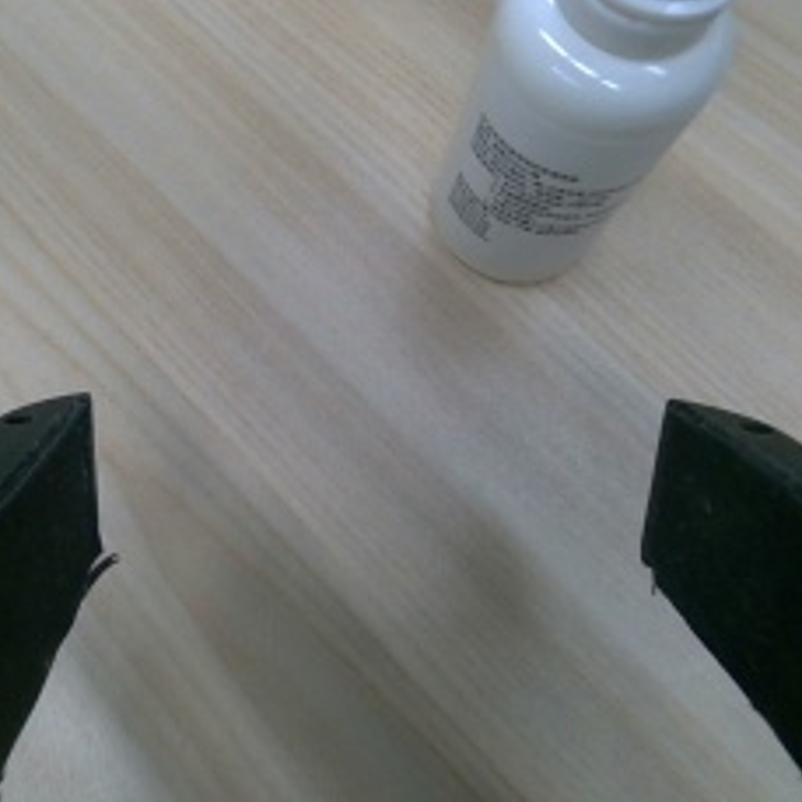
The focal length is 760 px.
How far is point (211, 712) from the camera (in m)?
0.119
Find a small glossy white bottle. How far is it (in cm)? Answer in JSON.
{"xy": [579, 120], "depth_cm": 9.8}
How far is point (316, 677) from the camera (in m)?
0.121
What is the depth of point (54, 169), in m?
0.146
